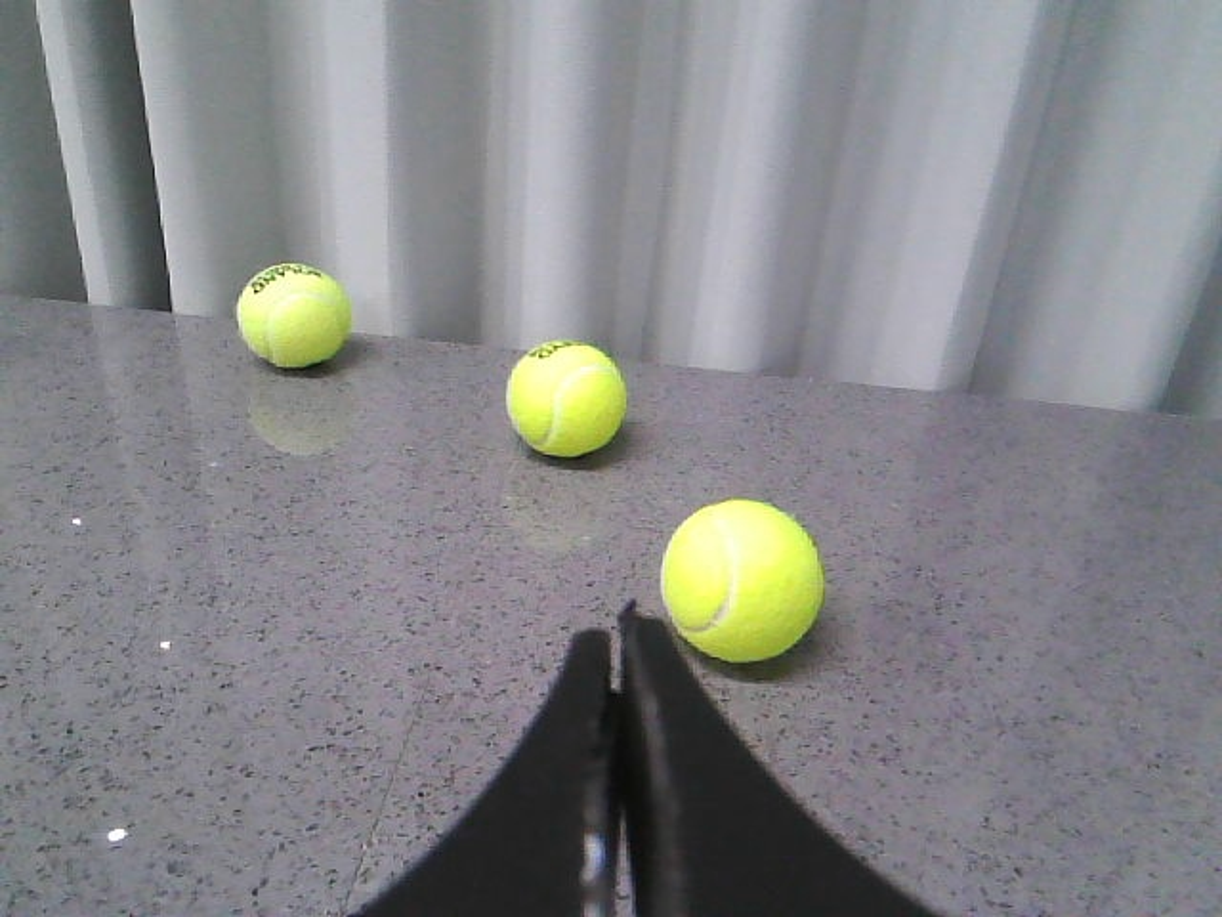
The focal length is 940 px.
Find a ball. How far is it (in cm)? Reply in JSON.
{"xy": [739, 564], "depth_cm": 37.0}
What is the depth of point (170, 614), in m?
0.40
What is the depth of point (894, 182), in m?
0.64
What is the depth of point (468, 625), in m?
0.41
